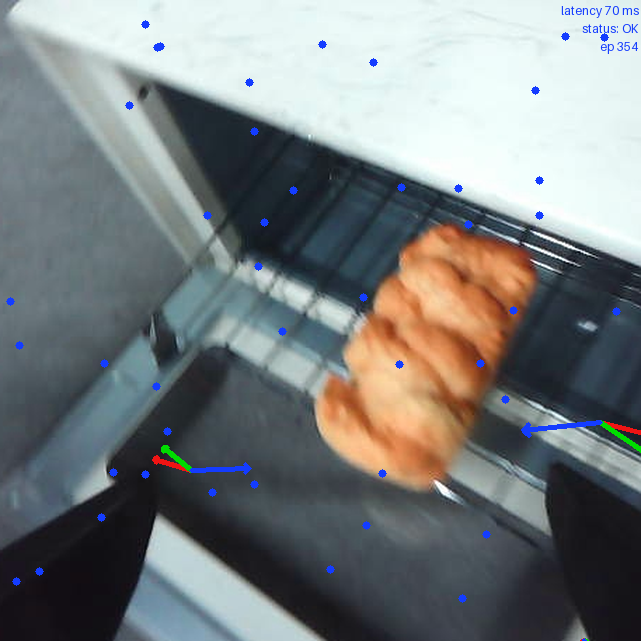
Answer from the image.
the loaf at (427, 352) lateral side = Right
